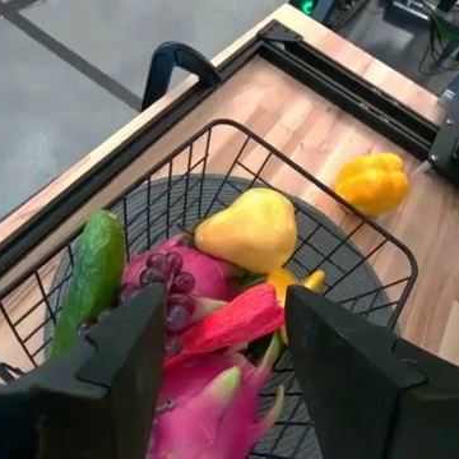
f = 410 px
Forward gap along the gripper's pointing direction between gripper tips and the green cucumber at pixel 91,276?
6.4 in
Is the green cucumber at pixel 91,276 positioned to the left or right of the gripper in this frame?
left
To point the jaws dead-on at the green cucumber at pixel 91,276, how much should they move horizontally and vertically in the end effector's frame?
left: 3.3 in, down: 2.8 in
